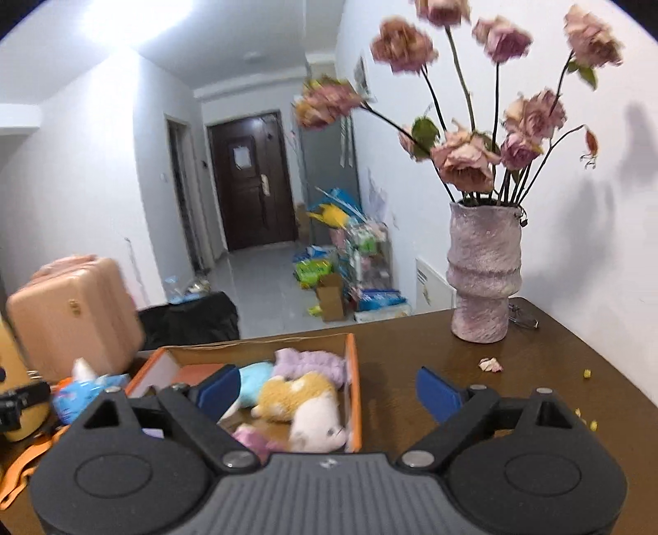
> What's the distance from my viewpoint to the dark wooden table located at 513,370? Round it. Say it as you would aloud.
Forty-one centimetres.
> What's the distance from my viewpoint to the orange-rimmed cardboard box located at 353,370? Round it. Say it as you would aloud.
Thirty-seven centimetres.
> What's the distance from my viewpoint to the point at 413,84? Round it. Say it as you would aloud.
One hundred one centimetres.
